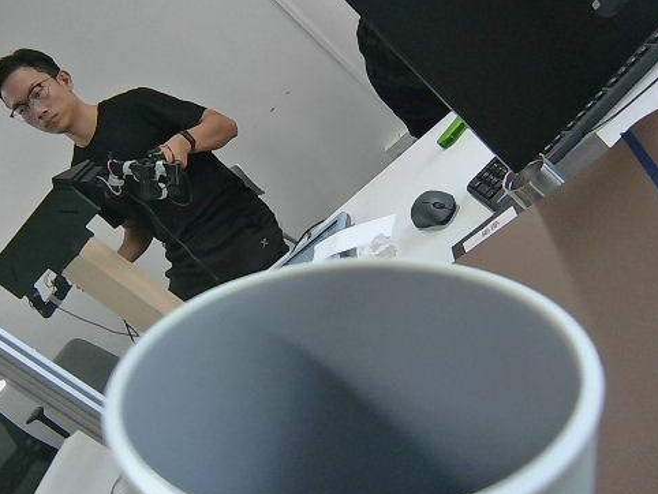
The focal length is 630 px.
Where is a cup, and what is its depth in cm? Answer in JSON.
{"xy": [355, 400], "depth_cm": 14.9}
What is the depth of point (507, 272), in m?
0.651
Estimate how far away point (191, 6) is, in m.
2.531
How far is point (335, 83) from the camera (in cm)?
263.8
